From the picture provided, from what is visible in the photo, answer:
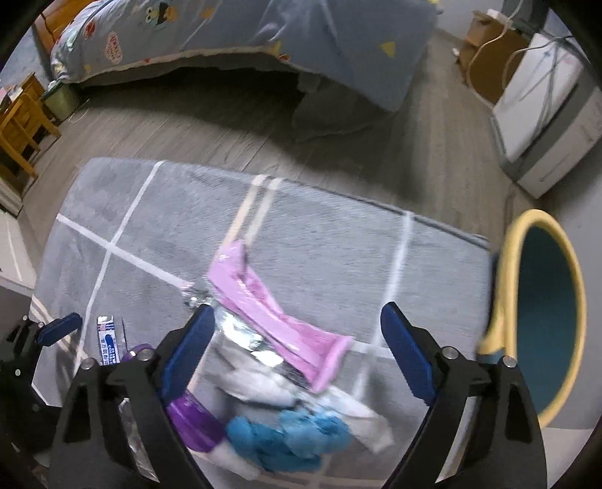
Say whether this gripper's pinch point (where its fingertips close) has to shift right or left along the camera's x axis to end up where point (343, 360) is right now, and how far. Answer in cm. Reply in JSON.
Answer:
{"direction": "right", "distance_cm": 3.1}

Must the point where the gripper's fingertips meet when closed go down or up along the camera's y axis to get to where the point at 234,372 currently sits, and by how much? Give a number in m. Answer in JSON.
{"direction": "down", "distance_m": 0.034}

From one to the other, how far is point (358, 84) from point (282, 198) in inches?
12.35

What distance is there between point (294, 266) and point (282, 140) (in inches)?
17.17

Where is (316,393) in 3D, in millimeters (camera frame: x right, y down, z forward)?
(11, 91, 122)

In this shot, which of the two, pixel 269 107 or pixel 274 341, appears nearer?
pixel 274 341

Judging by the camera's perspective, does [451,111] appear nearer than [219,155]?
No

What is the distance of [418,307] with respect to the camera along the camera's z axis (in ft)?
0.510

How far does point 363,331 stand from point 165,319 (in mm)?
150

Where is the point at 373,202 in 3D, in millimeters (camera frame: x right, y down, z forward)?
(64, -37, 186)

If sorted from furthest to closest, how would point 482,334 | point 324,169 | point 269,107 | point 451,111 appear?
1. point 451,111
2. point 269,107
3. point 324,169
4. point 482,334

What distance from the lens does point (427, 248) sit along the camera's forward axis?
17.1cm

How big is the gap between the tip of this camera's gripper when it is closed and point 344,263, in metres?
0.057

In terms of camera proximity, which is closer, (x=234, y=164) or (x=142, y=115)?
(x=234, y=164)

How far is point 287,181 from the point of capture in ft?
0.627

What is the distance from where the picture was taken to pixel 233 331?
0.124 meters

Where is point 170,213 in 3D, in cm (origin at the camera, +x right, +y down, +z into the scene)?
(-11.3, -3.0, 18.3)

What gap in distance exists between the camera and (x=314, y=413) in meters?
0.118

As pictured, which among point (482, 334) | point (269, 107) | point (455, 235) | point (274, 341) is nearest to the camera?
point (274, 341)

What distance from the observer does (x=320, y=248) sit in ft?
0.566

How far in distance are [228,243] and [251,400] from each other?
0.114 m

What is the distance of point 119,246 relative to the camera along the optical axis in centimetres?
17.2

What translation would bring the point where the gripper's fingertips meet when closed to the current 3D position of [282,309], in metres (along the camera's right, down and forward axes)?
(-0.012, 0.008, 0.029)

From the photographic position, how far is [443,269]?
16.5 cm

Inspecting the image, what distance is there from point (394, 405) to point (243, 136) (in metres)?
0.584

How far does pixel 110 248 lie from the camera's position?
6.72 inches

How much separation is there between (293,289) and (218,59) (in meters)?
0.587
